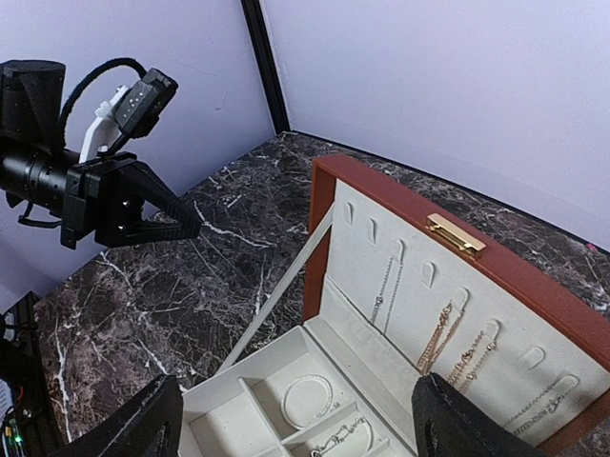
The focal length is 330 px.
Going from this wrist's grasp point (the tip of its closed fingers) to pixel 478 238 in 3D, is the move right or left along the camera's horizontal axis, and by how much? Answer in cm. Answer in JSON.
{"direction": "right", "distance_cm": 9.1}

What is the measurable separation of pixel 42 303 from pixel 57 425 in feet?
0.92

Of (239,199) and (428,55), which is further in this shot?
(239,199)

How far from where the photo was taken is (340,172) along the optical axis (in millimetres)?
206

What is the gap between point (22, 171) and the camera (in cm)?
20.5

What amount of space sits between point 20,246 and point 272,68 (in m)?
0.68

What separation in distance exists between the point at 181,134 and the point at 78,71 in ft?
0.86

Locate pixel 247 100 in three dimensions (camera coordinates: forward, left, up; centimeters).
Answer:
(73.5, 11.6, 30.9)

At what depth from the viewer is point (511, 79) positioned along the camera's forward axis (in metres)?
0.35

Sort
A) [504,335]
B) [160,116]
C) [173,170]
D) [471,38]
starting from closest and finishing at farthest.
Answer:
[504,335]
[471,38]
[160,116]
[173,170]

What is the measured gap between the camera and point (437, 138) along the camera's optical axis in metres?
0.52

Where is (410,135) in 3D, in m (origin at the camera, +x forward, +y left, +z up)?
(0.558, -0.210, 0.172)

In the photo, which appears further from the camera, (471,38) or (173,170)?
(173,170)

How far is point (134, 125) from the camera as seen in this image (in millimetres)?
214

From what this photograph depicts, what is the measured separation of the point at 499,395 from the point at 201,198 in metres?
0.59

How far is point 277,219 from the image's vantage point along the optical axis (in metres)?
0.54

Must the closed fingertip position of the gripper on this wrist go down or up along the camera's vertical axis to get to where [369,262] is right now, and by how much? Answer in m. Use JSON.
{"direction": "up", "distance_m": 0.028}

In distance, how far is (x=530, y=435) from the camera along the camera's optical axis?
13.0 centimetres

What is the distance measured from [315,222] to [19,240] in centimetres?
60.4

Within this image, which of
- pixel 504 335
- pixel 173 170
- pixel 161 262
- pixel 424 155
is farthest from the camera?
pixel 173 170

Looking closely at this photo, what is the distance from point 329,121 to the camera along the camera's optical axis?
69.9cm

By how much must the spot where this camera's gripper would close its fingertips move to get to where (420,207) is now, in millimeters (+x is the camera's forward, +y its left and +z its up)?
(75, -68, 64)

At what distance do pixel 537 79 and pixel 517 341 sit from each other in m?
0.38

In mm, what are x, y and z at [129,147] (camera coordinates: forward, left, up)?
(586, 336, 166)

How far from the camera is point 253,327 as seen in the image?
0.28 m

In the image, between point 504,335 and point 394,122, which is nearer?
point 504,335

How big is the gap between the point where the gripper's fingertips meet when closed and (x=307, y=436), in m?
0.23
